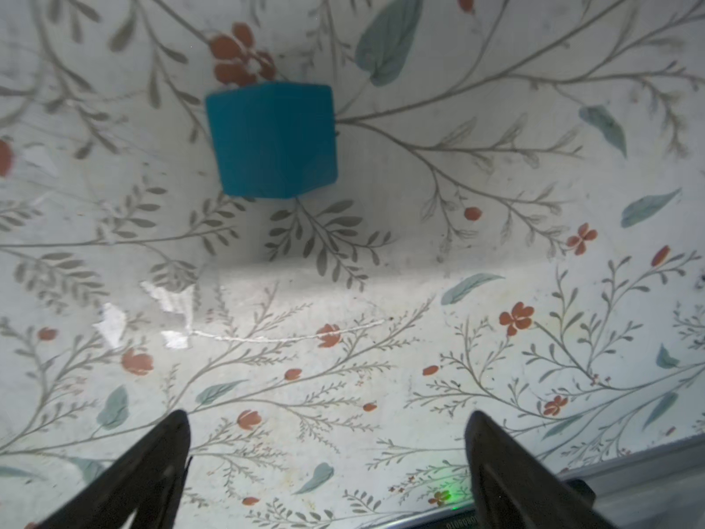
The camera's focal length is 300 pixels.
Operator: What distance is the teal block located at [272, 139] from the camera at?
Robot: Around 83 millimetres.
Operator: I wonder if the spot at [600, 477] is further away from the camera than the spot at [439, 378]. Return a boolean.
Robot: True
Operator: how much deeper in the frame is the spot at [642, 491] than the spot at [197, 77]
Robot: Around 182 millimetres.
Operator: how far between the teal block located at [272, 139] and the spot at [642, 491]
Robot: Around 384 millimetres.
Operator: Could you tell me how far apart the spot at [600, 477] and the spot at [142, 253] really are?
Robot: Around 340 millimetres.
